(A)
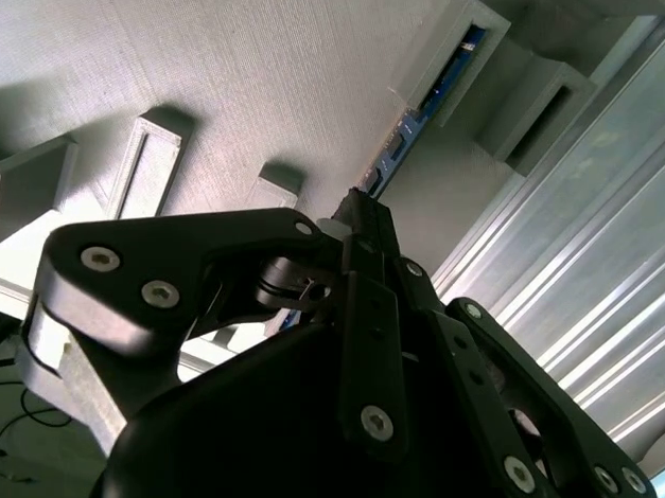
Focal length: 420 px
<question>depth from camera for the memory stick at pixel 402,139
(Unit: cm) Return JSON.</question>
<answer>{"result_cm": 15.1}</answer>
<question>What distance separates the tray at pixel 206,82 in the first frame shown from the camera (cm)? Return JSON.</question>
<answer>{"result_cm": 15.2}</answer>
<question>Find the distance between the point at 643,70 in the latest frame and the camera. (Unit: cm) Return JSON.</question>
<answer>{"result_cm": 15.5}</answer>
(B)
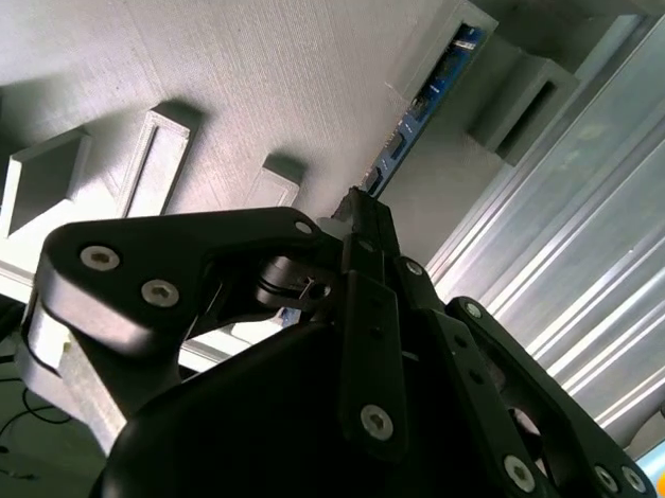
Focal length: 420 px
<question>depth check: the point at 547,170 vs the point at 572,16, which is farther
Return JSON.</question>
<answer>{"result": "point at 547,170"}</answer>
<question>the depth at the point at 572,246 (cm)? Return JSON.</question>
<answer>{"result_cm": 20.4}</answer>
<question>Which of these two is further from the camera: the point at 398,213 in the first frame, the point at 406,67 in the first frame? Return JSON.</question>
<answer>{"result": "point at 398,213 in the first frame"}</answer>
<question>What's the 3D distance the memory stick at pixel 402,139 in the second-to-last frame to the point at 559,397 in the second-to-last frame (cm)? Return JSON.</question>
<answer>{"result_cm": 9.5}</answer>
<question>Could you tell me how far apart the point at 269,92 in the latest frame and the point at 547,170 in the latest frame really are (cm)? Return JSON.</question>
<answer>{"result_cm": 12.5}</answer>
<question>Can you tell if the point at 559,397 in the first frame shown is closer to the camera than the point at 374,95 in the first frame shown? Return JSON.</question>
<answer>{"result": true}</answer>
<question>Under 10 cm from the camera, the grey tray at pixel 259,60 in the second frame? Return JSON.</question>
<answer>{"result": false}</answer>
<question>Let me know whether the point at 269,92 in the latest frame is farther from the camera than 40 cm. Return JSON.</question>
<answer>{"result": false}</answer>
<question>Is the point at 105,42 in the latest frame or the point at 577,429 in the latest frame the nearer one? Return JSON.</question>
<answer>{"result": "point at 577,429 in the latest frame"}</answer>
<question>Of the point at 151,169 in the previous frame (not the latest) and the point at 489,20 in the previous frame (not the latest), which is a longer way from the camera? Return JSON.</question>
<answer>{"result": "point at 151,169 in the previous frame (not the latest)"}</answer>
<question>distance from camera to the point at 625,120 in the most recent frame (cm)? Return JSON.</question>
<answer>{"result_cm": 17.4}</answer>
